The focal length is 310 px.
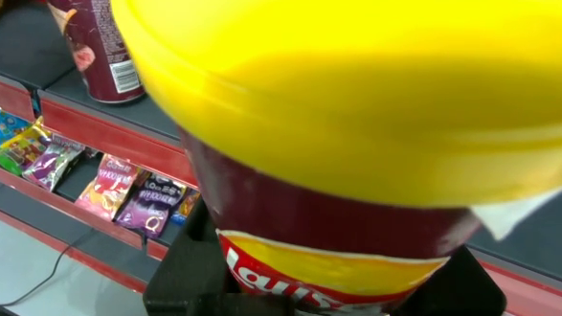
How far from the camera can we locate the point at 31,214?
113.0cm

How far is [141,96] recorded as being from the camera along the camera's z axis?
0.371 metres

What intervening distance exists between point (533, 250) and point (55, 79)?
53.9cm

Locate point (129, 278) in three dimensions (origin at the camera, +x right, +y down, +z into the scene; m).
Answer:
(-0.490, 0.392, 1.028)

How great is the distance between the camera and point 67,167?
795mm

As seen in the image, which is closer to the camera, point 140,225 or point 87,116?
point 87,116

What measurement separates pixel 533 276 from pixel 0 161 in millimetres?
1069

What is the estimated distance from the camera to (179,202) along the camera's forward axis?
0.736 m

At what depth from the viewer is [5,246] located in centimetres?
118.2

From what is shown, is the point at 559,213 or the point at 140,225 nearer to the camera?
the point at 559,213

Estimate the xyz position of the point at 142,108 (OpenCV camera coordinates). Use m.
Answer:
(-0.157, -0.056, 0.360)

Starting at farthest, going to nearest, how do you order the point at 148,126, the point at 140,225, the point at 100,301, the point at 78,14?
the point at 100,301 > the point at 140,225 > the point at 148,126 > the point at 78,14

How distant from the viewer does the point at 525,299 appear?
0.264m

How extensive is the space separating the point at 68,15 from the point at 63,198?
630 mm

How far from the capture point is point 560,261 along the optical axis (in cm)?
26.4

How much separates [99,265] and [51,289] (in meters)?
0.216

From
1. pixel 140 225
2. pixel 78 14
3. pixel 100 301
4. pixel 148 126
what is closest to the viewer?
pixel 78 14

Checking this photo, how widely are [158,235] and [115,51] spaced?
0.496 m

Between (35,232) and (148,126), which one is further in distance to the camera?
(35,232)

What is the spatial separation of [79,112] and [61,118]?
0.027 metres

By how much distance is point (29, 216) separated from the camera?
1.121 meters

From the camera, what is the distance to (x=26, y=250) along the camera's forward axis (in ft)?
3.856

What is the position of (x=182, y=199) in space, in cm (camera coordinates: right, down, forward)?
(-22.8, 9.8, 73.8)
